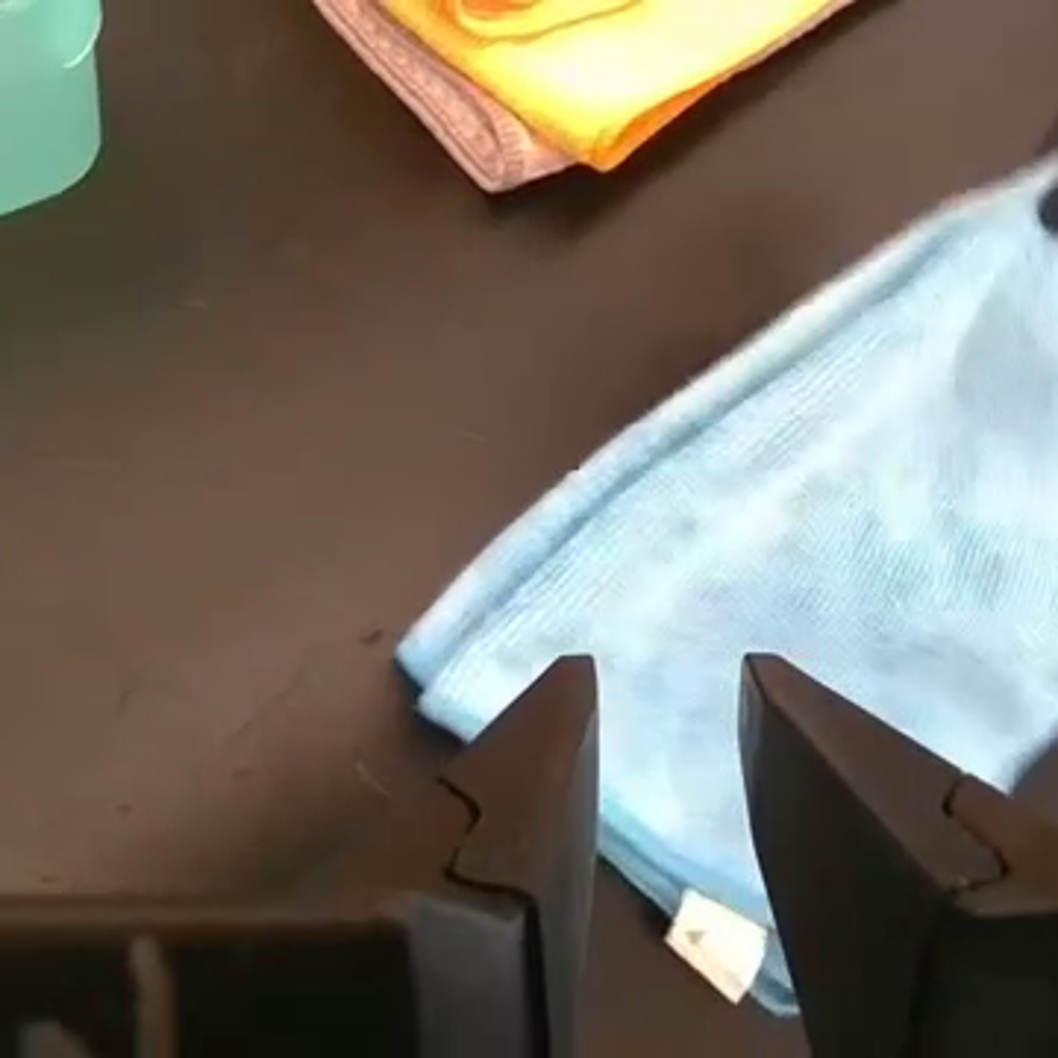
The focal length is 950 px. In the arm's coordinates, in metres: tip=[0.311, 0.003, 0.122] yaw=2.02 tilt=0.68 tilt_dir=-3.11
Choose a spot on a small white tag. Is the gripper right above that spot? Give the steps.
Small white tag: pixel (718, 941)
Spot straight below the gripper: (463, 752)
Error right in the picture: about 0.058 m
Error up in the picture: about -0.043 m
Picture right, in the arm's axes = (cos(yaw), sin(yaw)) = (cos(2.02), sin(2.02)) = (-0.434, 0.901)
Picture up, in the arm's axes = (-sin(yaw), cos(yaw)) = (-0.901, -0.434)
Move = error right * picture right + error up * picture up = 0.058 * (-0.434, 0.901) + (-0.043) * (-0.901, -0.434) = (0.014, 0.071) m
Target = tip + move = (0.311, 0.003) + (0.014, 0.071) = (0.325, 0.074) m
Length of the move = sqrt(0.014^2 + 0.071^2) = 0.072 m
Lined up (within 0.02 m)? 0.072 >= 0.02, so no
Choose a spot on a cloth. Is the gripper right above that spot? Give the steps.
Cloth: pixel (894, 509)
Spot straight below the gripper: (463, 752)
Error right in the picture: about 0.111 m
Error up in the picture: about 0.064 m
Picture right, in the arm's axes = (cos(yaw), sin(yaw)) = (cos(2.02), sin(2.02)) = (-0.434, 0.901)
Picture up, in the arm's axes = (-sin(yaw), cos(yaw)) = (-0.901, -0.434)
Move = error right * picture right + error up * picture up = 0.111 * (-0.434, 0.901) + 0.064 * (-0.901, -0.434) = (-0.106, 0.072) m
Target = tip + move = (0.311, 0.003) + (-0.106, 0.072) = (0.205, 0.075) m
Length of the move = sqrt((-0.106)^2 + 0.072^2) = 0.128 m
Lined up (within 0.02 m)? 0.128 >= 0.02, so no
